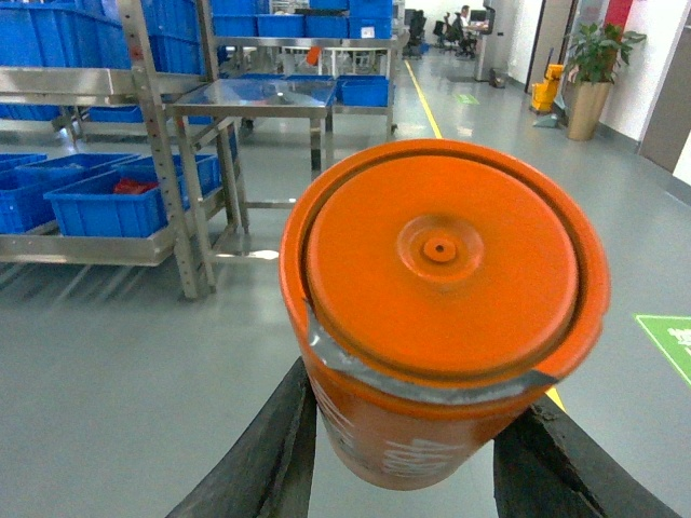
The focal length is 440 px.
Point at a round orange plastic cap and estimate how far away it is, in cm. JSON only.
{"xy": [443, 269], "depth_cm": 6.4}
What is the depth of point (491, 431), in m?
0.070
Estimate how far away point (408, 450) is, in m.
0.074
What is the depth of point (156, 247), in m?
1.533
